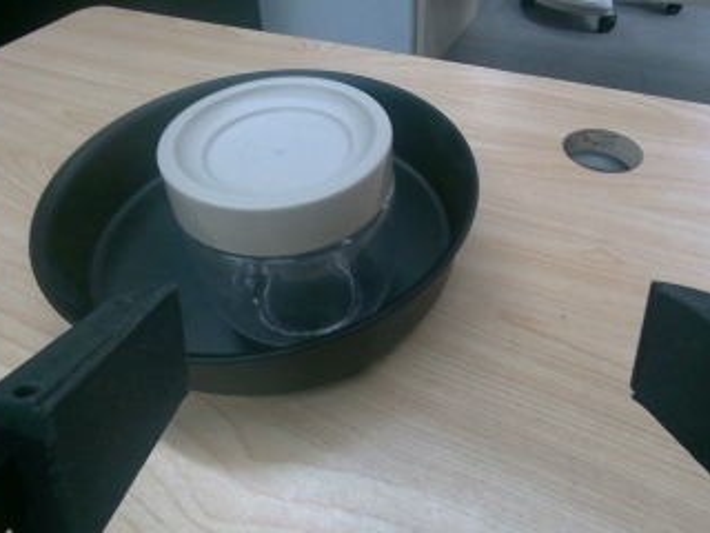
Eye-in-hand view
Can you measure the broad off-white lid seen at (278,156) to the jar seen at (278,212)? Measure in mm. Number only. 36
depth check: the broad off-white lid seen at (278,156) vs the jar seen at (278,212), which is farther broad off-white lid
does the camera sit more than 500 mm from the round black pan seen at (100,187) No.
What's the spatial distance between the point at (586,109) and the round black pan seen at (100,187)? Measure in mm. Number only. 322
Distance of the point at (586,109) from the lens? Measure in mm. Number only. 343
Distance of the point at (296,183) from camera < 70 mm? No.
